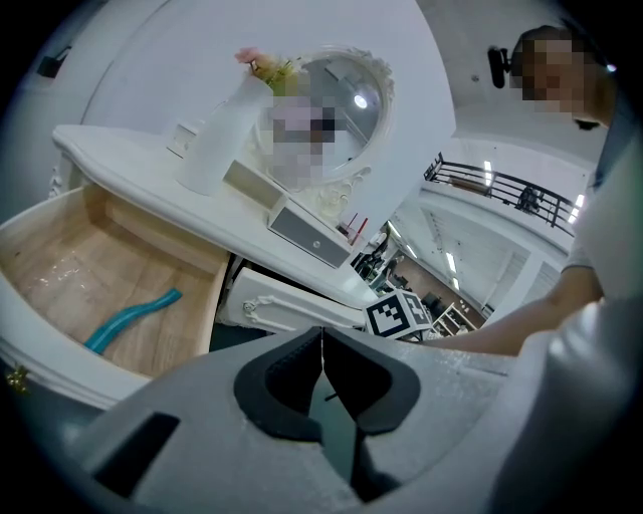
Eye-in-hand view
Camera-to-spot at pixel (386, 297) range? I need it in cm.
21.3 centimeters or so.
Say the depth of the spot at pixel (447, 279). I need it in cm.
About 420.6 centimeters.
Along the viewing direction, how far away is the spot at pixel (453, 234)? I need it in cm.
Looks like 310.0 centimeters.
